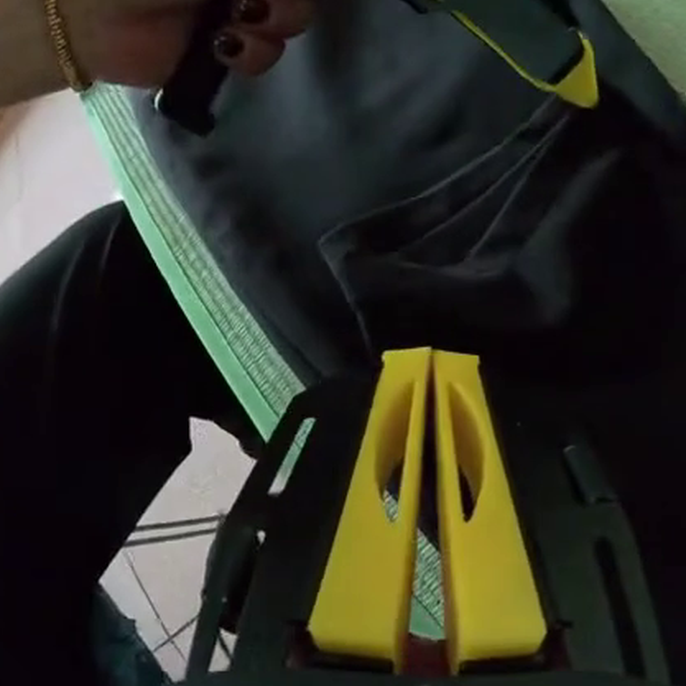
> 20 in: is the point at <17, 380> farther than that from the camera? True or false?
False.
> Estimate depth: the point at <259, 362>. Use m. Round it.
0.23 m from the camera.
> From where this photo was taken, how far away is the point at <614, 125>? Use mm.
Estimated at 180 mm.
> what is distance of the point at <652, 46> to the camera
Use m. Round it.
I'd estimate 0.21 m.
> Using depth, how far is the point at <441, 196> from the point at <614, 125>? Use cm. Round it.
Roughly 9 cm in a straight line.
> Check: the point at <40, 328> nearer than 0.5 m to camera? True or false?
True.
